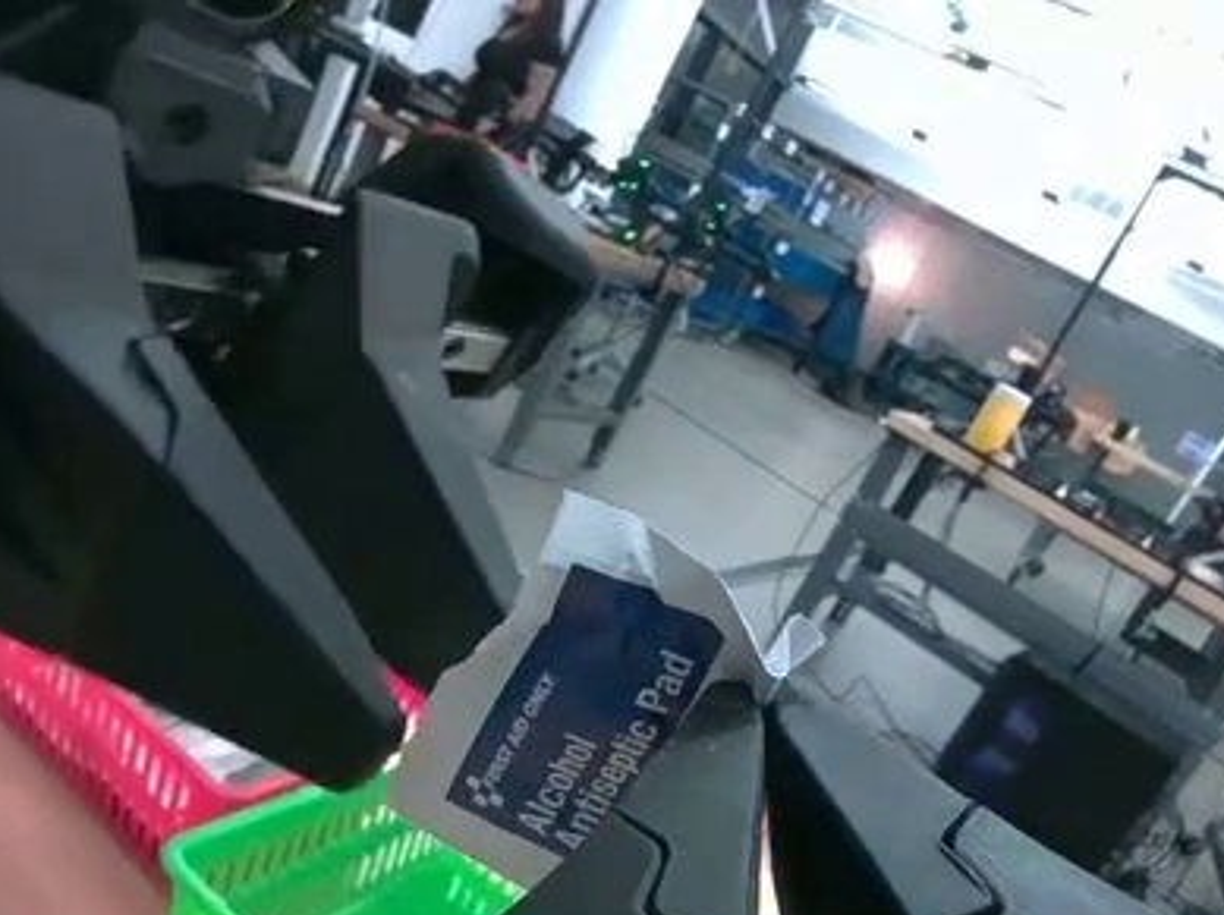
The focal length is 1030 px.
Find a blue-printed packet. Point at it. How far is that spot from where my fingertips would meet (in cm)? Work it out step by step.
Where the fingertips would meet: pixel (785, 730), depth ≈ 10.9 cm
Blue-printed packet: pixel (552, 718), depth ≈ 11.7 cm
Ahead = object depth - fingertip depth = 11.7 - 10.9 = 0.8 cm
Right of the fingertips ≈ -2.6 cm
Down from the fingertips ≈ 0.0 cm
Total distance = sqrt(ahead^2 + right^2 + down^2) = sqrt(0.8^2 + (-2.6)^2 + 0.0^2) = 2.7 cm
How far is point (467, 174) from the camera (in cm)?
17.5
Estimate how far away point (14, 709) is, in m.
0.346
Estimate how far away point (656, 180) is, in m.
3.692
